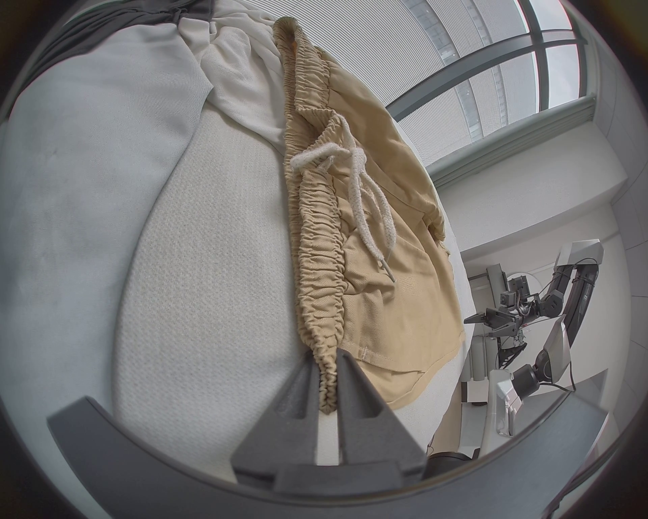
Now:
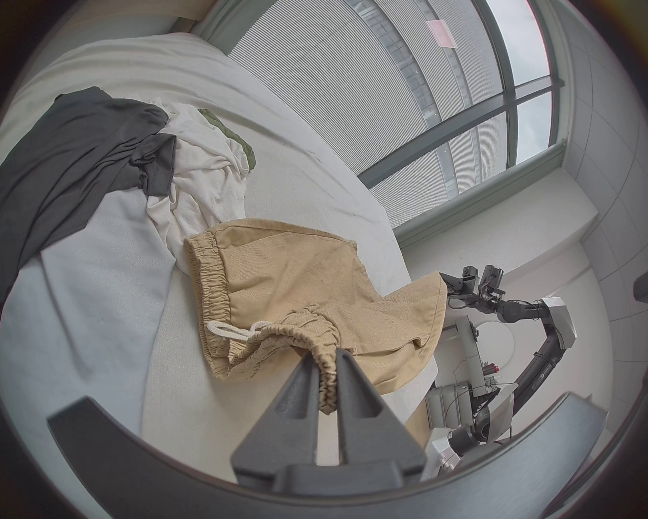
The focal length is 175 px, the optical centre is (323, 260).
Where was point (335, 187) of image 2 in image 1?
hidden
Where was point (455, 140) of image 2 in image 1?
[477, 81]
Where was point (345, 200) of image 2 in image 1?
hidden
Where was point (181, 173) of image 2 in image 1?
[224, 15]
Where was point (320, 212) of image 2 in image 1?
hidden
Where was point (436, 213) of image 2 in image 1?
[462, 155]
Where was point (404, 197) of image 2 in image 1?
[427, 137]
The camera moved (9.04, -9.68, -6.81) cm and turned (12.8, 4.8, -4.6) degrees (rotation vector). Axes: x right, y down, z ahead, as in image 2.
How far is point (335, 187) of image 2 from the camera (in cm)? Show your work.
In image 1: hidden, so can't triangulate
Depth by eye: about 68.4 cm
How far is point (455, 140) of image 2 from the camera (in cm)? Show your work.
In image 1: (477, 81)
Lens distortion: too large to triangulate
Depth by eye: about 103.1 cm
